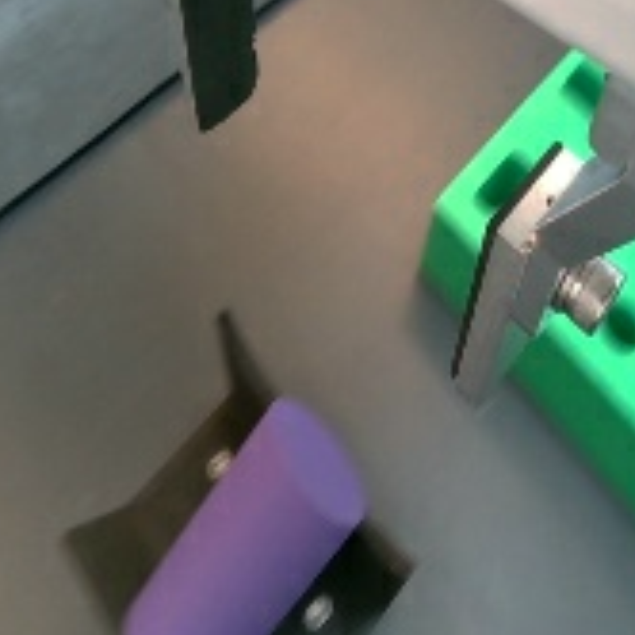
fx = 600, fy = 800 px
Operator: Say which is more distant from the camera: the point at [453, 97] or the point at [495, 491].
Robot: the point at [453, 97]
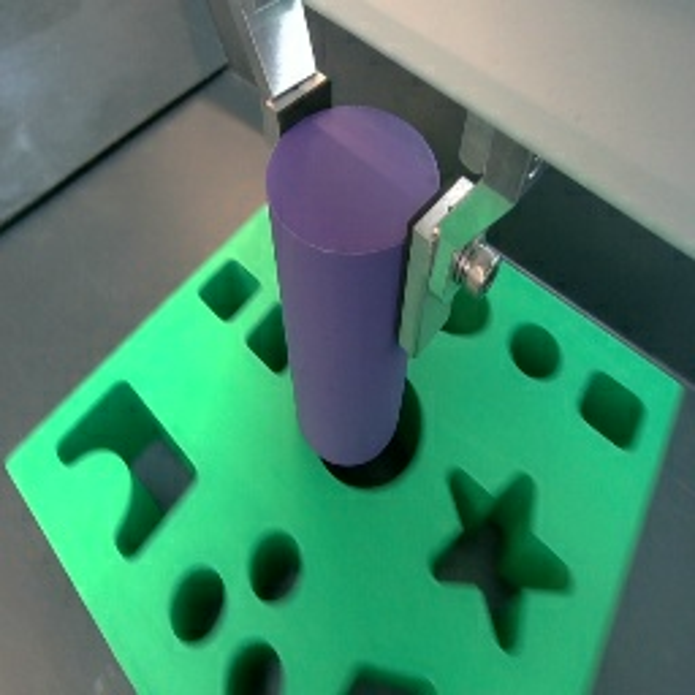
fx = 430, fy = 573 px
Operator: Say which is more distant from the camera: the point at [188, 101] or the point at [495, 47].
Robot: the point at [188, 101]
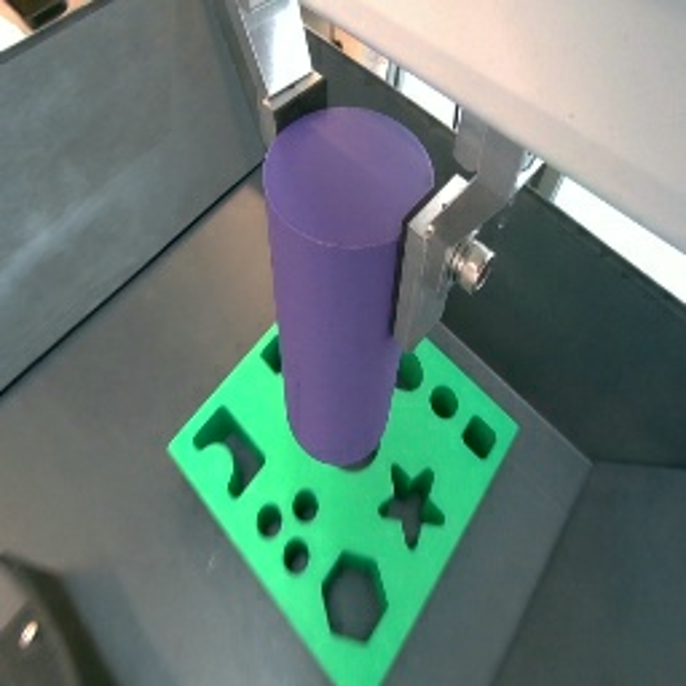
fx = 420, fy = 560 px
Operator: Say which is more distant from the camera: the point at [52, 609] or the point at [180, 25].
Robot: the point at [180, 25]
